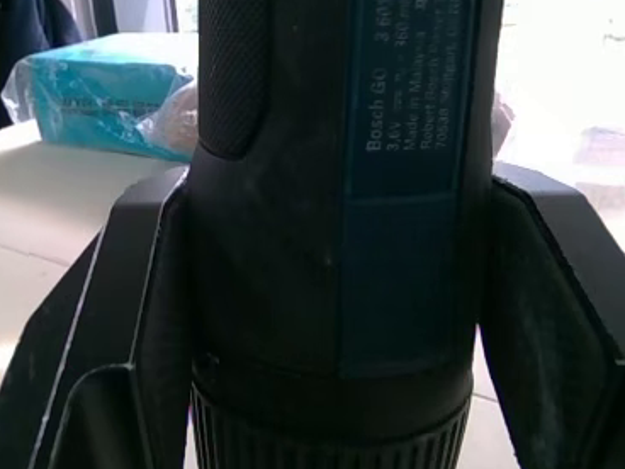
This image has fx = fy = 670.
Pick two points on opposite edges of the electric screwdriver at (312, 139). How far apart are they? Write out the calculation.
Physical size ≈ 3.2 cm
Opposite edges: (199, 135), (489, 146)
Apparent size = √((489 - 199)² + (146 - 135)²) = 290 px
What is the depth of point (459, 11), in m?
0.065
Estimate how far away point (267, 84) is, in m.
0.068
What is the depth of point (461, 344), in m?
0.077
